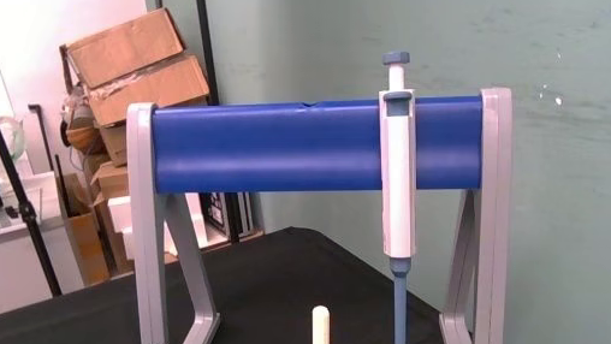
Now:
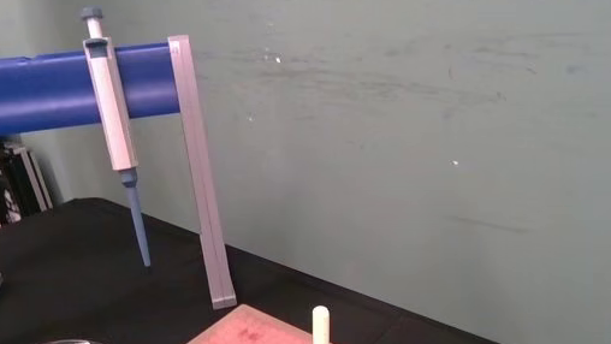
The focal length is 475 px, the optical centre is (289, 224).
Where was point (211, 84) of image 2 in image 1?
hidden
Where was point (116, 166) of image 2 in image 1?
[394, 251]
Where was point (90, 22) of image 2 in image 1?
[394, 68]
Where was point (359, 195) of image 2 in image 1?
out of view
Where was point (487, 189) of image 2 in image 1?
out of view
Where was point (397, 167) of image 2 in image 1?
out of view
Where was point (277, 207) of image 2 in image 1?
[510, 271]
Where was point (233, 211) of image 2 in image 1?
[450, 261]
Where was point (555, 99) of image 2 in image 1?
out of view
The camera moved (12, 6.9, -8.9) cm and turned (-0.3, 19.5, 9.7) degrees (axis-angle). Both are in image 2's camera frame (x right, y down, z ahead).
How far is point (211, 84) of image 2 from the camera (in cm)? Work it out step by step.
In image 1: hidden, so can't triangulate
Depth: about 94.0 cm
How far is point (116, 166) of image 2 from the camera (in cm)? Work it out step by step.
In image 1: (394, 251)
Lens distortion: small
With the camera's turn undone = (394, 251) rotated by (0.3, -19.5, -9.7) degrees = (234, 244)
Parallax in x = 234 - 116 = 118 px
Pixels from centre = 234 - 289 = -55 px
Depth = (focal length * move right - pixels from centre * move ahead) / parallax = (475 * 12 - (-55) * (-8.9)) / 118 = (5700 - 489.5) / 118 = 5210.5 / 118 = 44.2 cm
